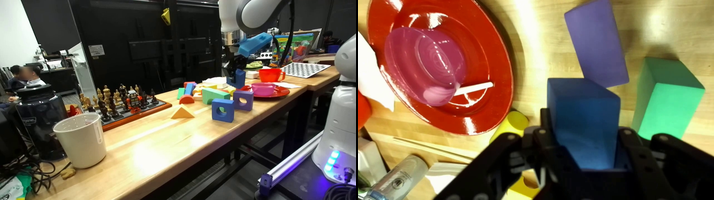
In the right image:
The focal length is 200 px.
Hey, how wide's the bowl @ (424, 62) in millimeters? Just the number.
124

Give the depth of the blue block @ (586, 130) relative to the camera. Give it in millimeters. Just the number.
122

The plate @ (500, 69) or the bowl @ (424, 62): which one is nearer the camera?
plate

